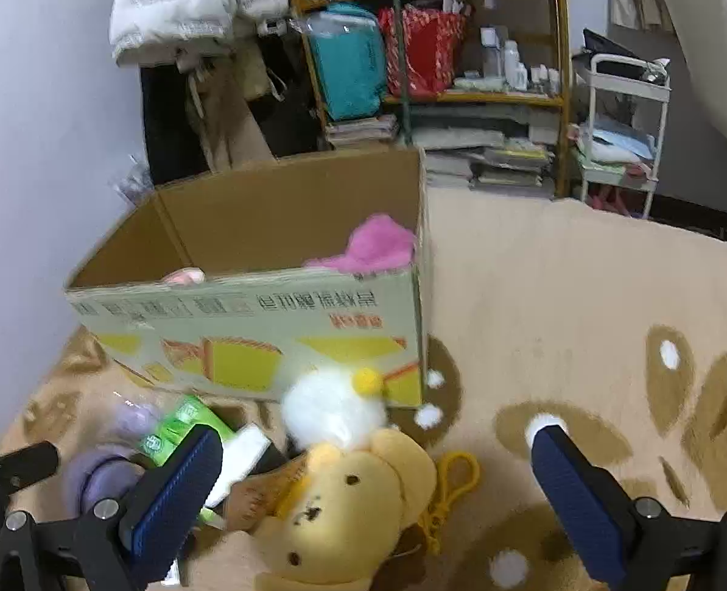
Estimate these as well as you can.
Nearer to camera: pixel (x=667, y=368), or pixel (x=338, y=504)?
pixel (x=338, y=504)
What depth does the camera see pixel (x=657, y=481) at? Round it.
15cm
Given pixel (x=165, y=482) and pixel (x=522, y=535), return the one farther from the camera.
pixel (x=522, y=535)
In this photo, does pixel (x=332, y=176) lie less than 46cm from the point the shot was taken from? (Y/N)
Y
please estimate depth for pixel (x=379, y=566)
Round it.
14cm
